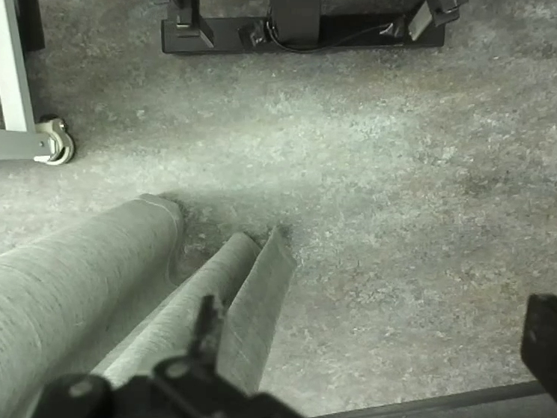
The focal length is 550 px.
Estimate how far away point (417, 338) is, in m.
1.27
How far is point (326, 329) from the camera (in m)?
1.28
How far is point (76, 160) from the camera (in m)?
1.27
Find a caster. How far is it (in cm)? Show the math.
Pixel: (51, 126)
Edges: (53, 165), (56, 117)
Span in the image = sqrt((56 - 53)^2 + (165 - 117)^2) = 48 px
Real span: about 10.6 cm
Depth = focal length * real span / span in the image = 550 * 10.6 / 48 = 121.5 cm
